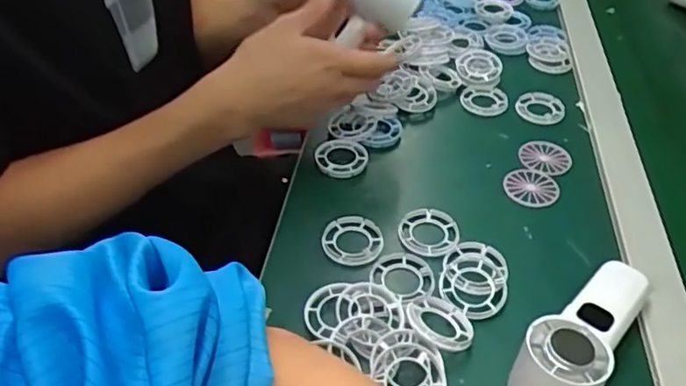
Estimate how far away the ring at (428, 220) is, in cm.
53.1
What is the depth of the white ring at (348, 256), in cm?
52.2
